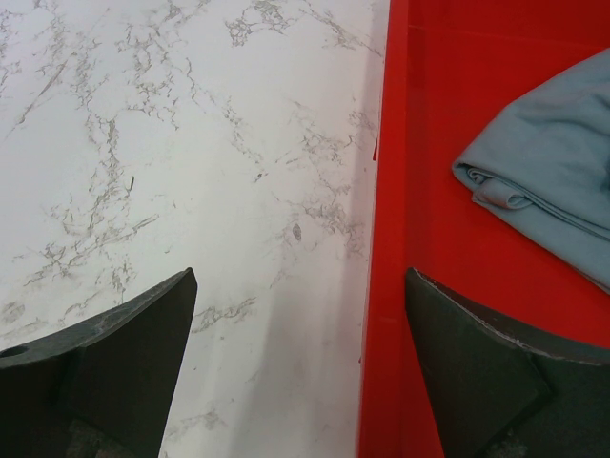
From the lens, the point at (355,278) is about 9 inches away.
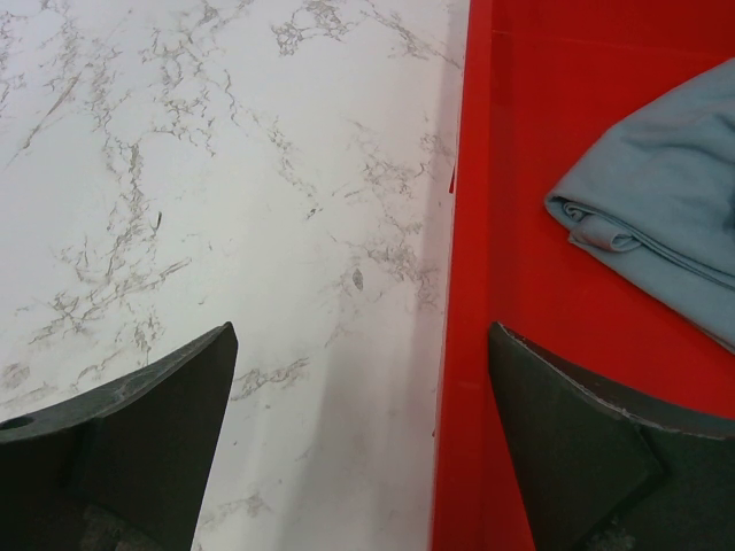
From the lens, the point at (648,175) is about 10 inches away.
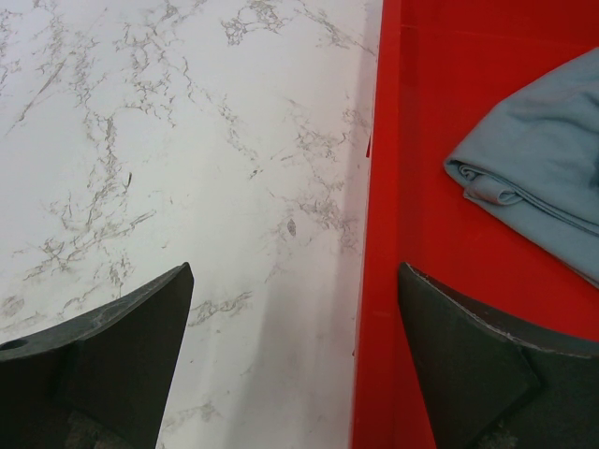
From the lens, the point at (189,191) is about 10 inches away.
